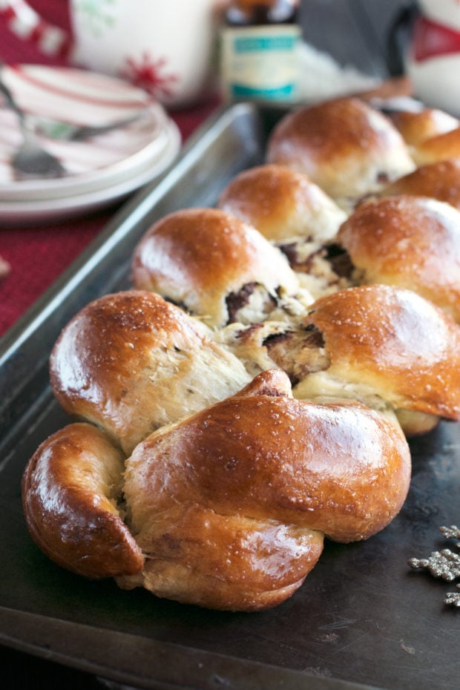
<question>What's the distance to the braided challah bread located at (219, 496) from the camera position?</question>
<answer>425 mm</answer>
